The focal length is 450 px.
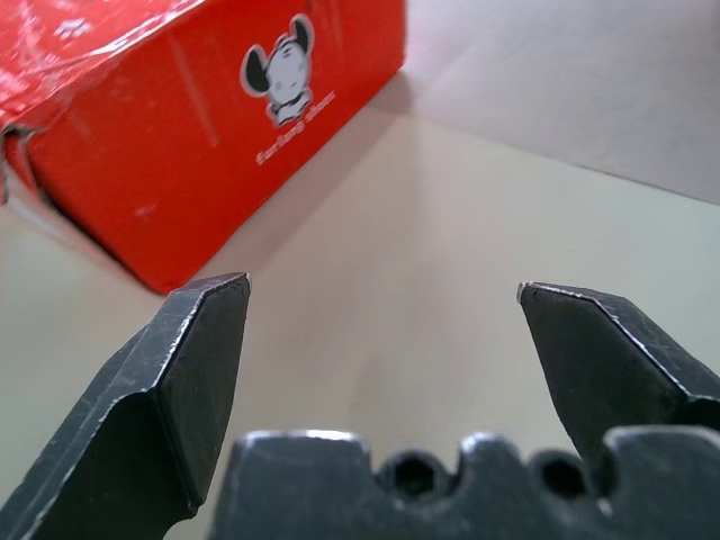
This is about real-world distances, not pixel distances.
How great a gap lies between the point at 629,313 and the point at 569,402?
0.84 inches

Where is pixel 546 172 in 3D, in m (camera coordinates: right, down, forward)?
(0.085, -0.043, 0.198)

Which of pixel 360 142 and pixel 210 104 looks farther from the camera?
pixel 360 142

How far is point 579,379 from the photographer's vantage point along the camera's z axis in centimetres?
7.9

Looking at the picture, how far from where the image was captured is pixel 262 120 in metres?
0.190

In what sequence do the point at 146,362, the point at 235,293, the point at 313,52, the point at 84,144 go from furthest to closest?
the point at 313,52
the point at 84,144
the point at 235,293
the point at 146,362

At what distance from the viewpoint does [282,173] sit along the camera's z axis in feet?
0.706

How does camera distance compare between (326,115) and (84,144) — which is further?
(326,115)

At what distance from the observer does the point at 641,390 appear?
6.4 cm

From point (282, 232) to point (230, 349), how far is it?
12.3 cm

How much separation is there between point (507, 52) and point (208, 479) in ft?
0.884

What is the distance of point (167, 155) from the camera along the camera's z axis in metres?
0.159

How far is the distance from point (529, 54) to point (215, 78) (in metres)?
0.183

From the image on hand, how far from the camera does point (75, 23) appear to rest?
151mm

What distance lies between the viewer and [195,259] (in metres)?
0.190

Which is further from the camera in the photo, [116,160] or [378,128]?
[378,128]

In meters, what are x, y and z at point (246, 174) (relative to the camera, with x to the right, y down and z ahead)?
(-0.048, -0.041, 0.196)

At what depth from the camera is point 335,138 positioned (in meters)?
0.237

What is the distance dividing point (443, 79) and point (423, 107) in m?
0.027

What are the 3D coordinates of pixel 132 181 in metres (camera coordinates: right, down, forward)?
(-0.077, -0.030, 0.152)

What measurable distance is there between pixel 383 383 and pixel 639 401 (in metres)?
0.086

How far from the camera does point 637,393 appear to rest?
0.213ft

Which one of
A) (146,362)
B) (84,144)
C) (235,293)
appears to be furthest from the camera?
(84,144)
